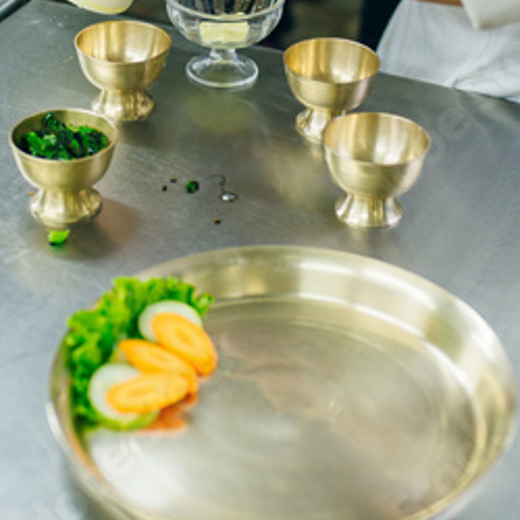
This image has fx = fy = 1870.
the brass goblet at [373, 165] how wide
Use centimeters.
7
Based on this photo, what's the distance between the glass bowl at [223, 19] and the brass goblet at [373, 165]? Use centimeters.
19
